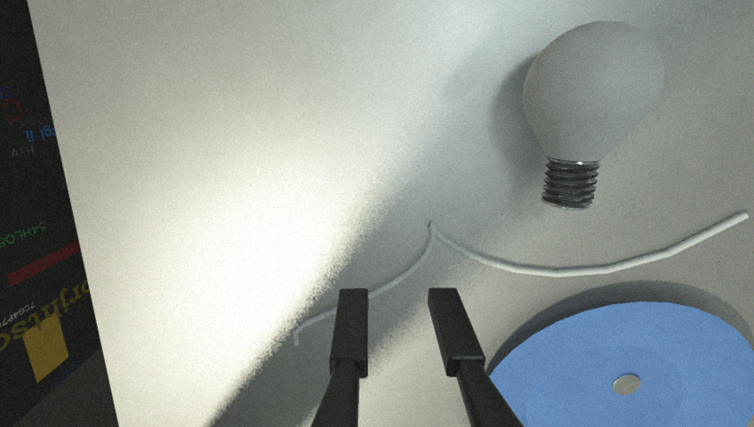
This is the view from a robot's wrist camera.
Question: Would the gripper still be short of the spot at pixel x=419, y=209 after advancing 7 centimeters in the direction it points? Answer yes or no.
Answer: yes

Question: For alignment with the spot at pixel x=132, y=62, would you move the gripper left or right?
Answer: left

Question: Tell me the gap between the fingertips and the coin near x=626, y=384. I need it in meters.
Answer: 0.254 meters

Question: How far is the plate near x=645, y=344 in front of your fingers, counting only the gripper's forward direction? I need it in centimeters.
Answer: 8.6 centimeters

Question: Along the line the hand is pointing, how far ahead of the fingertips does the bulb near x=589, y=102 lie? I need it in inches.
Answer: 1.9 inches

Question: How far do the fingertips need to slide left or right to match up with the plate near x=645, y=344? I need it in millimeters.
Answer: right: 193 millimeters

